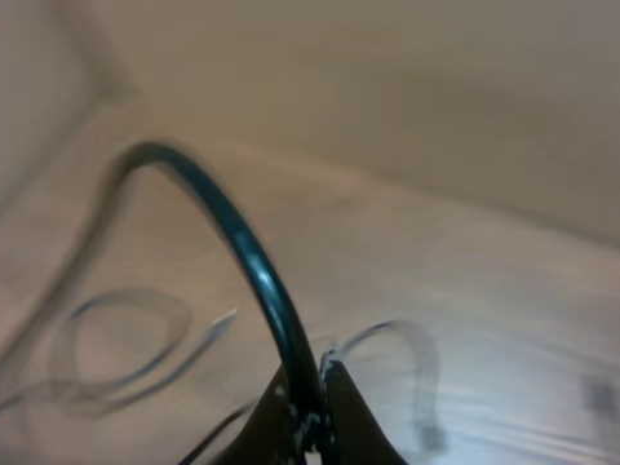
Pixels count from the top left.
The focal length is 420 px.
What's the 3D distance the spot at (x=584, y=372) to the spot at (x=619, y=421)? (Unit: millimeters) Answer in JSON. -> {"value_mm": 56}
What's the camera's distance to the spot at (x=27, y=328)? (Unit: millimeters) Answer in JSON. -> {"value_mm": 563}
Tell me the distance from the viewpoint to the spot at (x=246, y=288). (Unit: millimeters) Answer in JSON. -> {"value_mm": 560}
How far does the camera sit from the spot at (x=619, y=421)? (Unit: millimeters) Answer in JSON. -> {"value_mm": 443}
